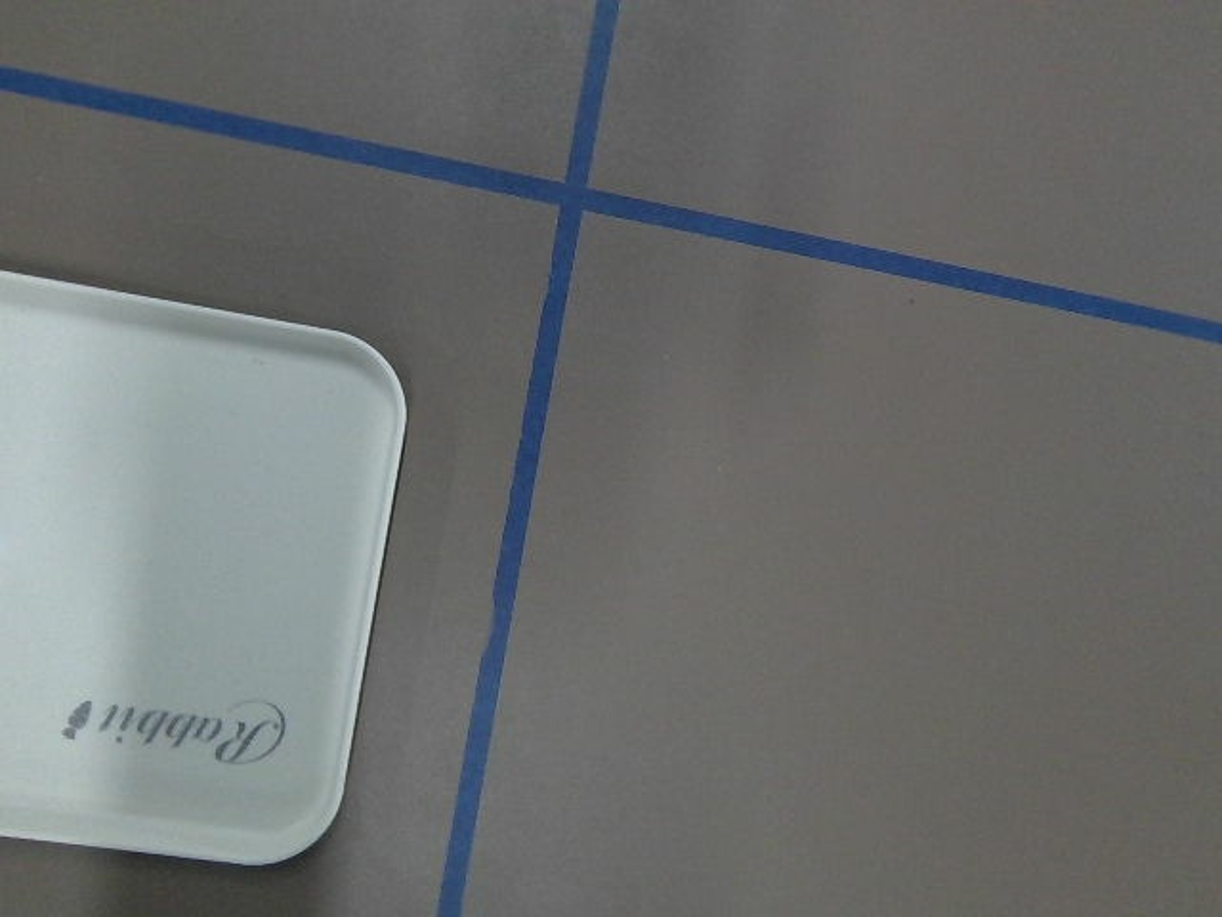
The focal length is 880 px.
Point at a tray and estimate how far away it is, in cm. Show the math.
Location: (201, 457)
Endpoints: (143, 851), (207, 311)
Size in the image = sqrt((207 - 143)**2 + (851 - 311)**2) = 544 px
True size ~ 22.9 cm
Distance = focal length * true size / size in the image = 880 * 22.9 / 544 = 37.0 cm
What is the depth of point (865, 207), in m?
0.411
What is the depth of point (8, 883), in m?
0.366
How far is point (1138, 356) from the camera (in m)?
0.427
